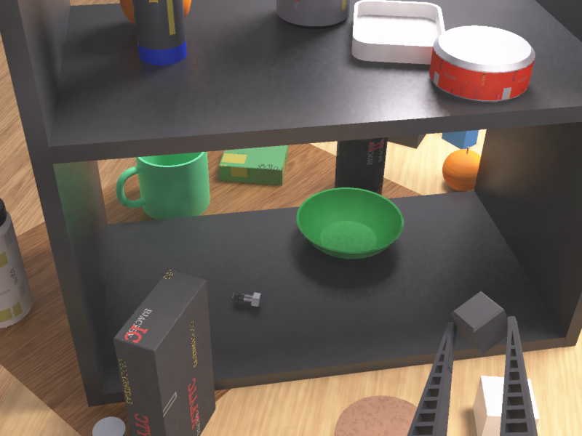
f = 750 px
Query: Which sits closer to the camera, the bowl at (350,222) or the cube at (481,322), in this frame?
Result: Going with the cube.
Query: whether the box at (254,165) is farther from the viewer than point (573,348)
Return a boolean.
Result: true
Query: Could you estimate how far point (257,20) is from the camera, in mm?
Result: Approximately 756 millimeters.
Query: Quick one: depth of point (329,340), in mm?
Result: It's about 803 millimeters away.
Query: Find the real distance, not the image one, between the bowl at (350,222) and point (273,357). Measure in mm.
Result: That's roughly 242 millimeters.
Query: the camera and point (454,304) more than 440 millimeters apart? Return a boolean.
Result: true
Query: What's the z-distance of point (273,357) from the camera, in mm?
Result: Roughly 784 millimeters from the viewpoint.
